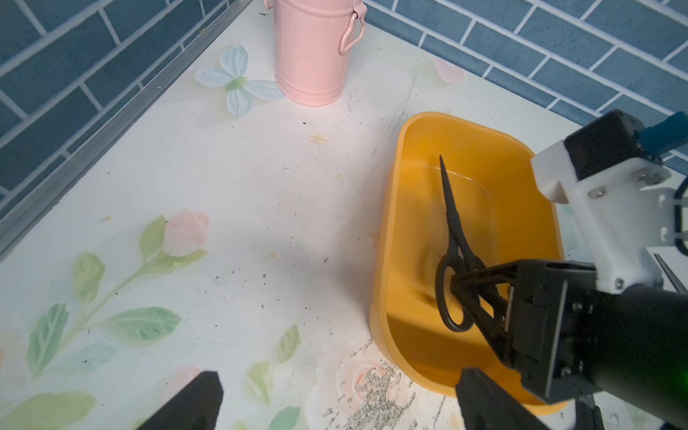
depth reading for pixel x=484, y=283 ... 18.8 cm
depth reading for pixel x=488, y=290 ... 19.2 cm
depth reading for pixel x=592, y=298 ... 12.4 cm
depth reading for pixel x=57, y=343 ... 18.6 cm
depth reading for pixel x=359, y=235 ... 26.8 cm
